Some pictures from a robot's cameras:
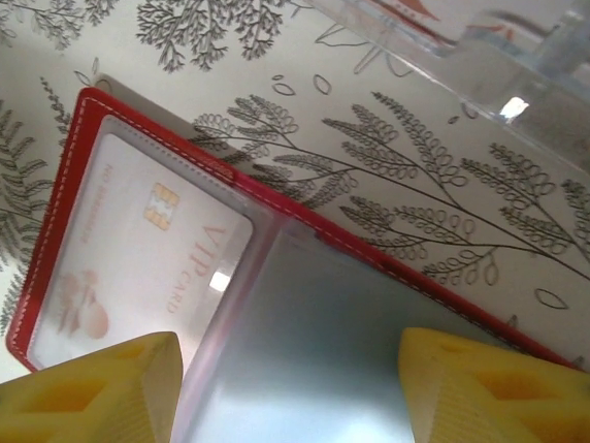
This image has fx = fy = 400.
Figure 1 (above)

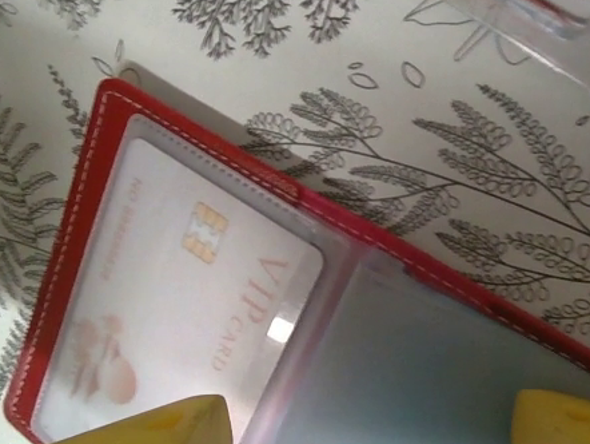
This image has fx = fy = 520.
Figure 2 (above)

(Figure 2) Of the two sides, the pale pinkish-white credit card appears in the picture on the left.
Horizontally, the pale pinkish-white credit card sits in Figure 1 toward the left.
